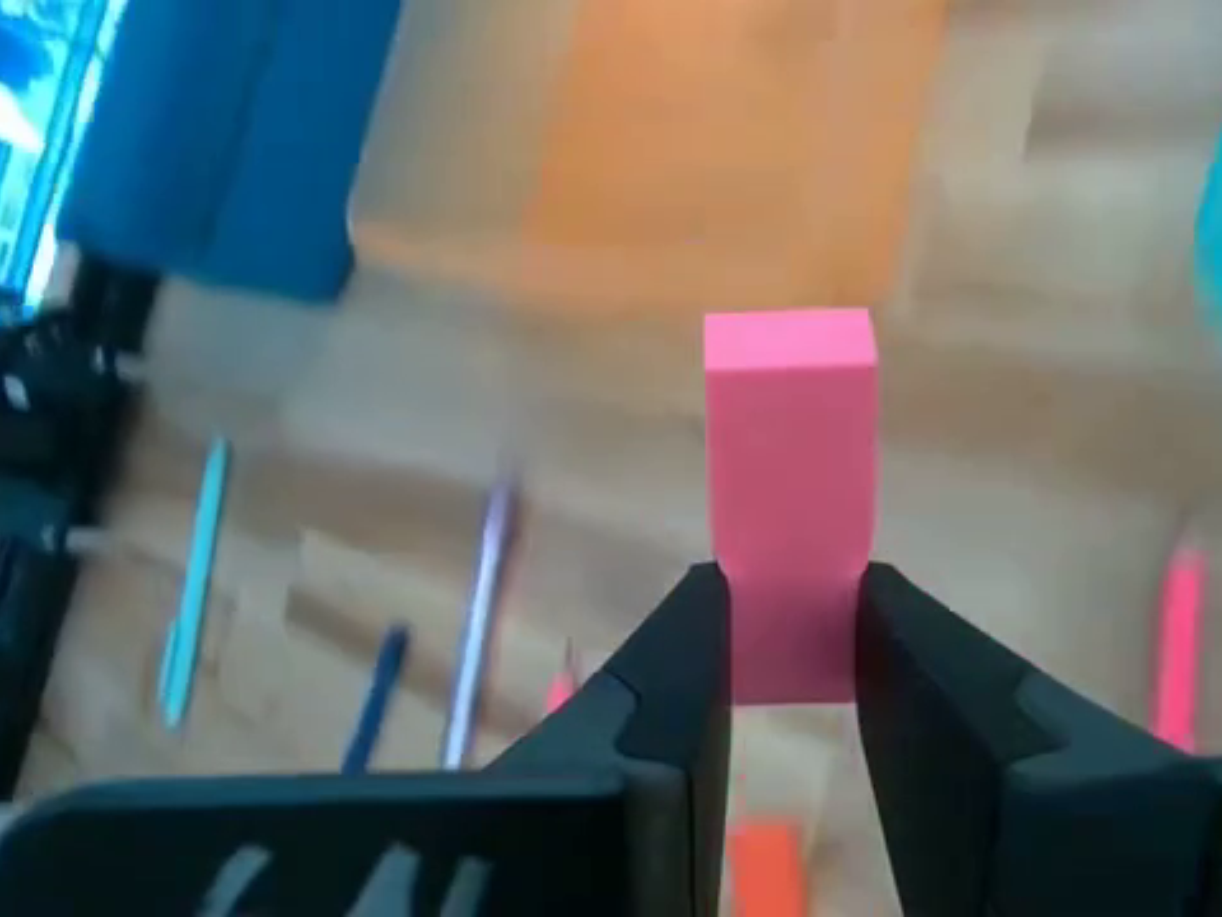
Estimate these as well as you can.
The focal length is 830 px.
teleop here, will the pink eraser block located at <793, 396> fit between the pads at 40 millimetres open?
Yes.

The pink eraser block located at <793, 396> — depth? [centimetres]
Somewhere near 9 centimetres.

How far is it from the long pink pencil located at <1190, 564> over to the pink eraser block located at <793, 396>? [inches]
My estimate is 6 inches.

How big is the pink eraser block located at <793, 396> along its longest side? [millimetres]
Probably 48 millimetres.

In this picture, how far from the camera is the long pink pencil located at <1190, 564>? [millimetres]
Depth: 199 millimetres.

